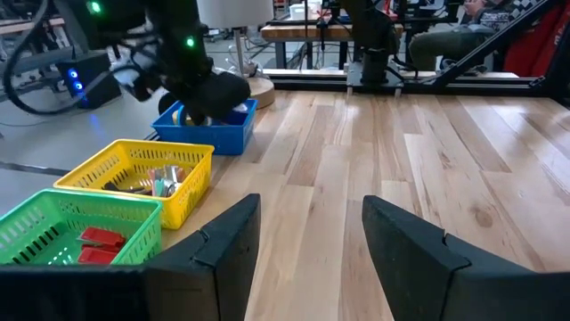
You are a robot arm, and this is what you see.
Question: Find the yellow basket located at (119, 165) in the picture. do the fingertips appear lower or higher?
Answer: lower

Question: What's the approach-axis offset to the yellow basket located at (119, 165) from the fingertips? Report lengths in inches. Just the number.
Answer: 11.1

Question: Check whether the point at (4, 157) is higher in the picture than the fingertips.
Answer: yes

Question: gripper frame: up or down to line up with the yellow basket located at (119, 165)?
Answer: down

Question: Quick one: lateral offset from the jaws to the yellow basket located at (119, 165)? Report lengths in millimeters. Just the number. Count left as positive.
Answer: 248

